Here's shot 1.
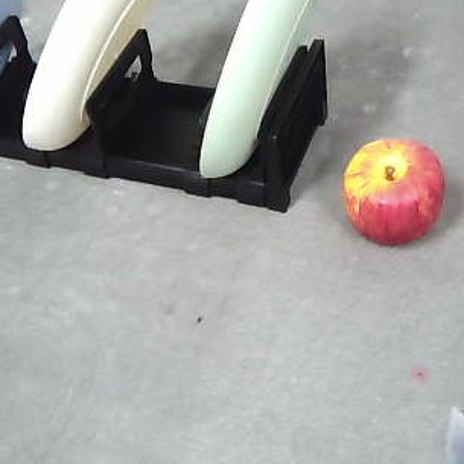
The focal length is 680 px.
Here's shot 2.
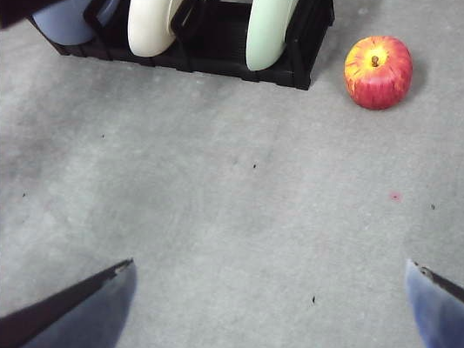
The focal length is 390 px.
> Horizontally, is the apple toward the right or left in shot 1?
right
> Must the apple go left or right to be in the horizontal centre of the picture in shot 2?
left
